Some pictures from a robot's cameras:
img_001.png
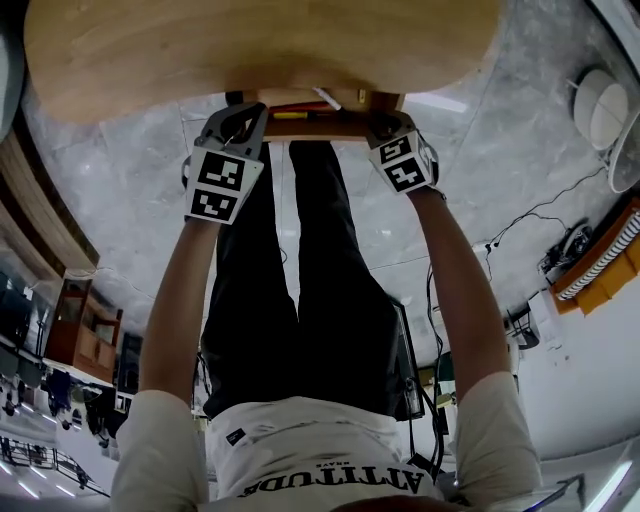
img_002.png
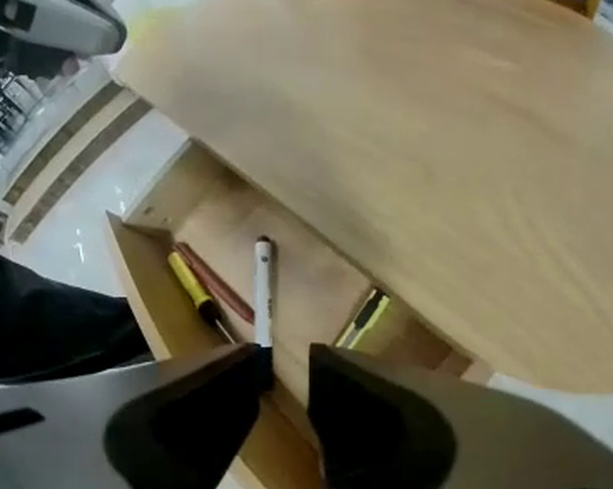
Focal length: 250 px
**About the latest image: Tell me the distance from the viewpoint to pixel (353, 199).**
~14.5 centimeters

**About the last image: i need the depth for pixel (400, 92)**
~16.9 centimeters

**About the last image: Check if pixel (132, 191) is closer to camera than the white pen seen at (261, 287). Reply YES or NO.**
NO

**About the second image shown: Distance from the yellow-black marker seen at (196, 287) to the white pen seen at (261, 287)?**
~7.2 centimeters

